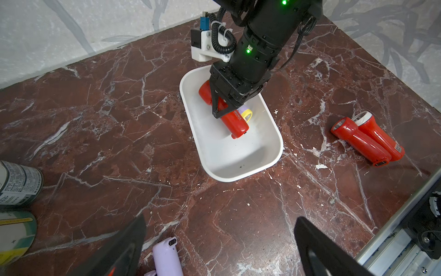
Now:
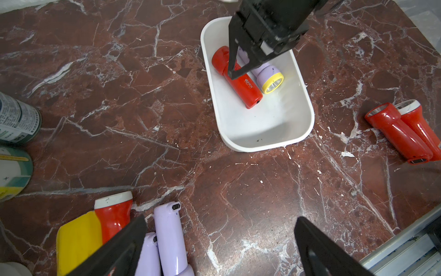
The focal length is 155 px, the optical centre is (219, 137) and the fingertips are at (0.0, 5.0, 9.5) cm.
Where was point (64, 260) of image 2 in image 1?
out of view
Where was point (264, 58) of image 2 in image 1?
[238, 104]
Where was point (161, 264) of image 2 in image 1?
out of view
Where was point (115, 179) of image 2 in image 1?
[115, 224]
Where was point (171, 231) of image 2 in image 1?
[170, 267]
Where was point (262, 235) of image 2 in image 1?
[255, 256]
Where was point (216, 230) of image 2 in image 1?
[212, 258]
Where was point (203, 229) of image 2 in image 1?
[200, 259]
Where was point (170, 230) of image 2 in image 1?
[168, 266]
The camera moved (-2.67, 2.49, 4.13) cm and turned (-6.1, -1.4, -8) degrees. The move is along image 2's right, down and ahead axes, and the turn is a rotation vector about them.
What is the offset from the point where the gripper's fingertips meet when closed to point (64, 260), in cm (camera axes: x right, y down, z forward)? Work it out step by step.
Match in image 1: out of view, so can't triangulate
Depth ≈ 21.3 cm
Right of the camera ≈ -21.4 cm
Down from the camera ≈ 16.0 cm
Offset = (right, down, depth) − fingertips = (-21.4, 16.0, 21.3) − (0.0, 5.0, 9.5) = (-21.4, 11.0, 11.8) cm
Is that point where the fingertips would close? no
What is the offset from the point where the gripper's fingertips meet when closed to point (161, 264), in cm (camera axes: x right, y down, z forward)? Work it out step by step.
Match in image 1: out of view, so can't triangulate
Depth ≈ 22.7 cm
Right of the camera ≈ -8.6 cm
Down from the camera ≈ 17.5 cm
Offset = (right, down, depth) − fingertips = (-8.6, 17.5, 22.7) − (0.0, 5.0, 9.5) = (-8.6, 12.5, 13.2) cm
Is that point where the fingertips would close? no
